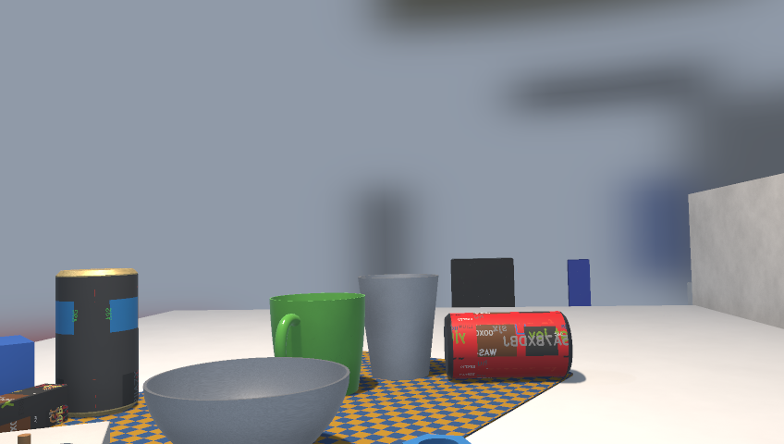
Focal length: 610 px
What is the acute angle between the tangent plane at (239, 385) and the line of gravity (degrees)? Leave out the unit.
26

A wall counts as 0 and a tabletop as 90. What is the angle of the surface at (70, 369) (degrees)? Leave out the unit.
0

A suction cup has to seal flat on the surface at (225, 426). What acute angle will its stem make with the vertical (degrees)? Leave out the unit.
68

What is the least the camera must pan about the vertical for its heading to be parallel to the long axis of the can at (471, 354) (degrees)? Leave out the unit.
89

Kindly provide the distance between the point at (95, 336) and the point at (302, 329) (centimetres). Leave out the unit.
17

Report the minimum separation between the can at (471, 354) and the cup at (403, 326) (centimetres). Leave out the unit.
1

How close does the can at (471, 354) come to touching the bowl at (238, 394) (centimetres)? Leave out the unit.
19

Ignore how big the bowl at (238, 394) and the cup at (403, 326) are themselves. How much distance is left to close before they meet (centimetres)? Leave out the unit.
17

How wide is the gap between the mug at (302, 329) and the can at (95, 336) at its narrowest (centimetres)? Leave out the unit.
12

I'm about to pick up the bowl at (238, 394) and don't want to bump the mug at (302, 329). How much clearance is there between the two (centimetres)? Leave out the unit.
6

